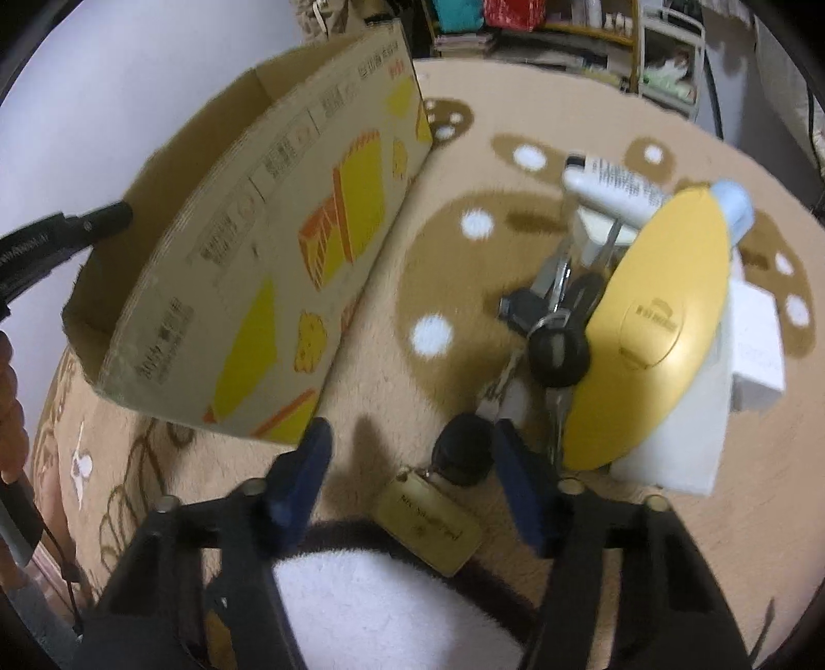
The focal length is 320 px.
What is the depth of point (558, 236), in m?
0.164
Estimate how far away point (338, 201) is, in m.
0.134
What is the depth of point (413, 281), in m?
0.173
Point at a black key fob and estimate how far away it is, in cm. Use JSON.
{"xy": [461, 456], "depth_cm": 12.7}
